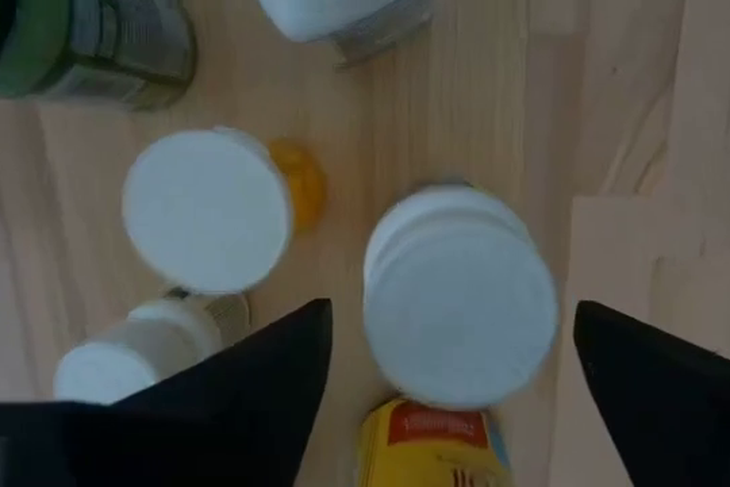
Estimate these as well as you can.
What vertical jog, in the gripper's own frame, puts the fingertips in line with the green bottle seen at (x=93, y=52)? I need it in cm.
6.5 cm up
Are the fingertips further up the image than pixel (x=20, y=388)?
Yes
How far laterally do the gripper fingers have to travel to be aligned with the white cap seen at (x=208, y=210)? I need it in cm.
6.9 cm to the left
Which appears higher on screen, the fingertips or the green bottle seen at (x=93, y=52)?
The green bottle seen at (x=93, y=52)
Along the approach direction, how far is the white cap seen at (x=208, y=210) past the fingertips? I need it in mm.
Approximately 19 mm
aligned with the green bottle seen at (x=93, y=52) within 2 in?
No
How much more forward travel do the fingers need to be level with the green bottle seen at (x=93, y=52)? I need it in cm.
Approximately 3.5 cm
